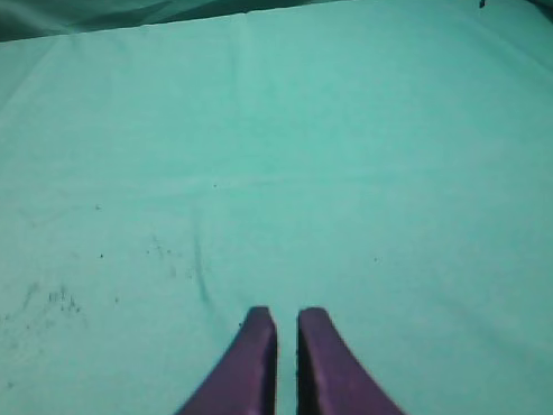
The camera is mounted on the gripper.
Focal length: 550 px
(1) Estimate the real-world distance between the surface at (x=220, y=340) and the surface at (x=92, y=70). Measure in cm. A rough figure will do.
Solution: 39
(2) How far away from the viewer does the surface at (x=189, y=255) sit (cm)? A rough figure will do.
Solution: 35
(3) Depth reading at the surface at (x=92, y=70) (cm)? A rough figure will do.
Solution: 58
(4) Any idea how far the surface at (x=189, y=255) is from the surface at (x=523, y=40) (cm)? A rough figure will do.
Solution: 39
(5) How far would I have to move to get from the surface at (x=458, y=147) to the surface at (x=116, y=94) in a straight line (cm)? A rough figure will do.
Solution: 32
(6) camera to the surface at (x=220, y=340) longer than camera to the surface at (x=523, y=40)? Reply YES or NO.
Solution: NO.
